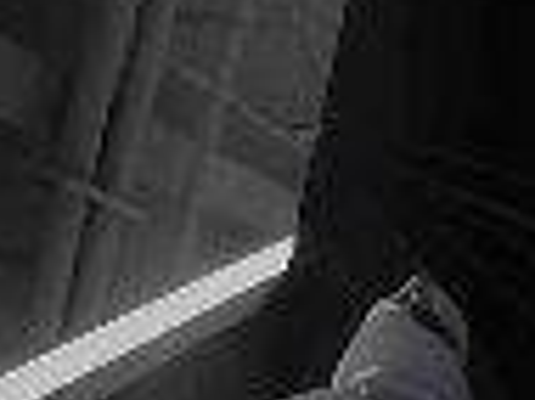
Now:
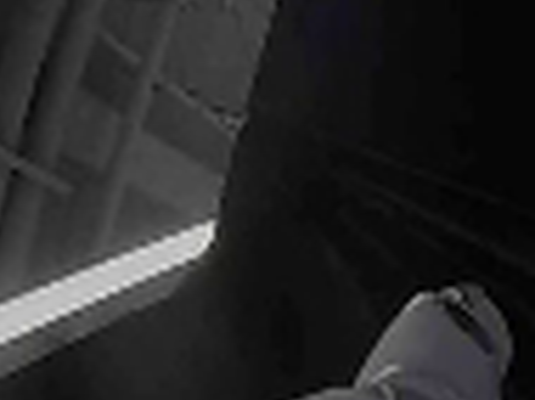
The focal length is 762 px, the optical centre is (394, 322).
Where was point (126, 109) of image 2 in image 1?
[199, 134]
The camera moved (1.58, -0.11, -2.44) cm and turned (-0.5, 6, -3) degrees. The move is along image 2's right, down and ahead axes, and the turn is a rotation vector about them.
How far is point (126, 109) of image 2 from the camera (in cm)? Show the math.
In image 1: (199, 134)
Lens distortion: too large to triangulate
Estimated depth ≈ 300.6 cm
